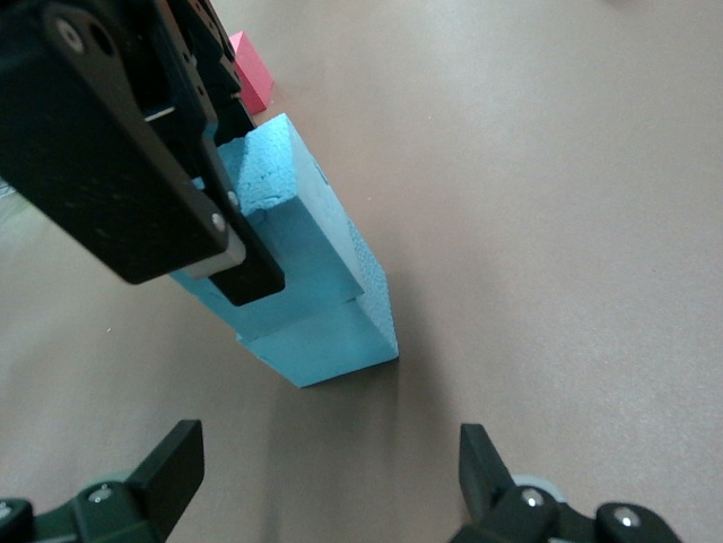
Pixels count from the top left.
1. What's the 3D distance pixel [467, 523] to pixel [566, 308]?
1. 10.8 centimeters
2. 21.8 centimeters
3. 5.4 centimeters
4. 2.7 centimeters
1
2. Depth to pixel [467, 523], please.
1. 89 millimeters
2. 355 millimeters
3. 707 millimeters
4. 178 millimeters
4
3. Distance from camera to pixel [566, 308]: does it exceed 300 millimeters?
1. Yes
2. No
2
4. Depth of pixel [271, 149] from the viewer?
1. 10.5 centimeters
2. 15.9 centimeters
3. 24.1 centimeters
2
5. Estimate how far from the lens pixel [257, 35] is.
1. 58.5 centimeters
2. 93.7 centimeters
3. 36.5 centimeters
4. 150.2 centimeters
1
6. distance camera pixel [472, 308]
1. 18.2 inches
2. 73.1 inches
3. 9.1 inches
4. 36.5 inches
3
